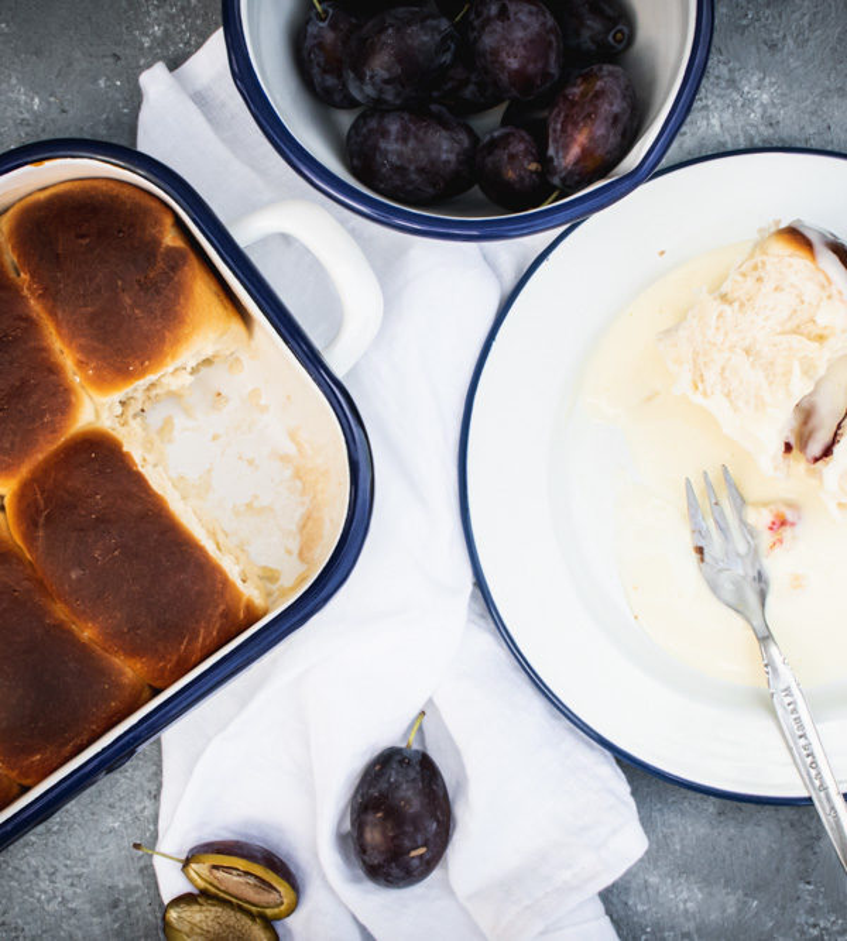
**Question:** Could you tell me how long the dark purple plum seen at (400, 817) is in the real world in millimetres? Digits only.
**Answer:** 57

**Question:** Do you know how wide the dark purple plum seen at (400, 817) is in millimetres? Digits only.
**Answer:** 33

**Question:** If I drew a straight line from the baking dish handle seen at (335, 265) to the dark purple plum seen at (400, 817), how long would it be in millimetres? Digits only.
**Answer:** 183

**Question:** What's the camera's distance to the baking dish handle seen at (335, 265) in millimetres? Digits only.
**Answer:** 405

